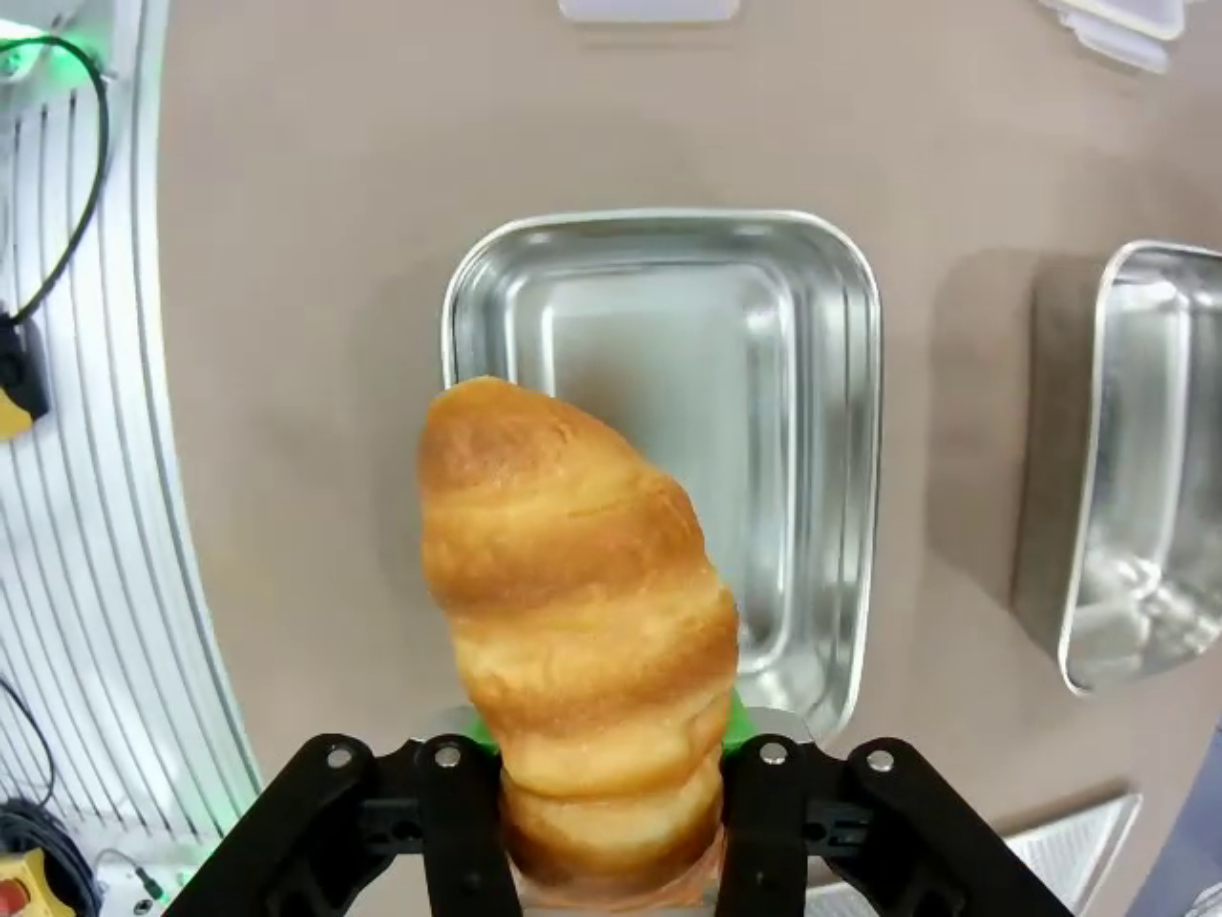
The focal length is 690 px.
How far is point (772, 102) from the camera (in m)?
0.225
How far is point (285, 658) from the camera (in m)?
0.270
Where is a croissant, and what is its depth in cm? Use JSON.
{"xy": [575, 612], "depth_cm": 9.3}
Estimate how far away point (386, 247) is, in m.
0.232
